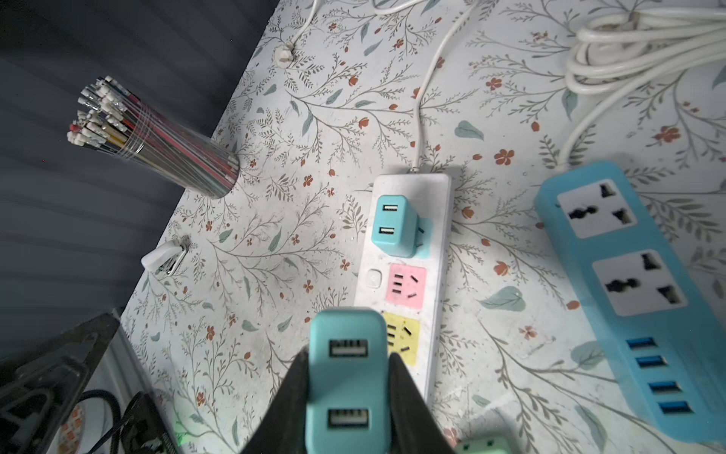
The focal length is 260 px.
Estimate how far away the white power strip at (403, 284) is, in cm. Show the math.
Actual span ≈ 7.9 cm
Edge pixels: (358, 279), (443, 289)
Span in pixels = √((443 − 358)² + (289 − 279)²) = 86 px
Depth = focal length × actual span / span in pixels = 260 × 7.9 / 86 = 23.9 cm
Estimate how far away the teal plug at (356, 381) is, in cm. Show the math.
Actual span ≈ 2.4 cm
Edge pixels: (308, 381), (387, 381)
Span in pixels = 387 − 308 = 79 px
Depth = focal length × actual span / span in pixels = 260 × 2.4 / 79 = 7.9 cm
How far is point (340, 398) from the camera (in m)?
0.077
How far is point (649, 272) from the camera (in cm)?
16.1
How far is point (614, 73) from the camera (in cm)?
20.8
